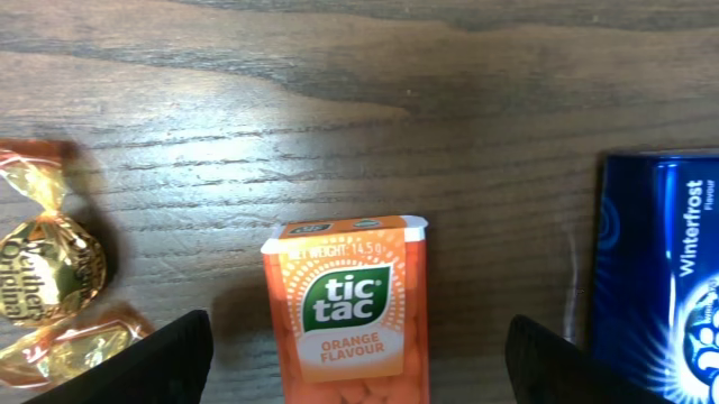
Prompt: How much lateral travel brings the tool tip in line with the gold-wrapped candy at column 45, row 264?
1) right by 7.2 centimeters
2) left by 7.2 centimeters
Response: 2

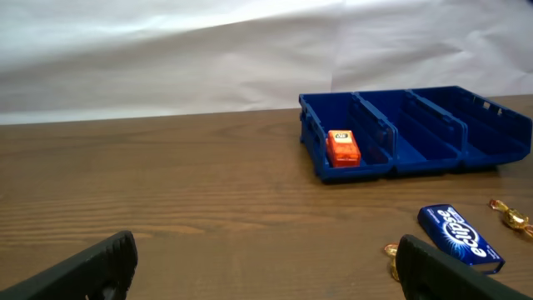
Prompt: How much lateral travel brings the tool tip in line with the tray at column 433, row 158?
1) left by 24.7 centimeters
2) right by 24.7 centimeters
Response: 2

